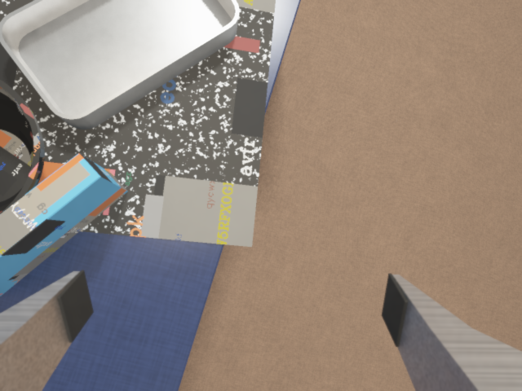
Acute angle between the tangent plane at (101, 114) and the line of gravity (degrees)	0
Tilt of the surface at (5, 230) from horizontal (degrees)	0
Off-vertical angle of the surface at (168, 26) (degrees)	90
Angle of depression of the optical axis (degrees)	79
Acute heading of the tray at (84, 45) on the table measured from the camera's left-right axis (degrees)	37
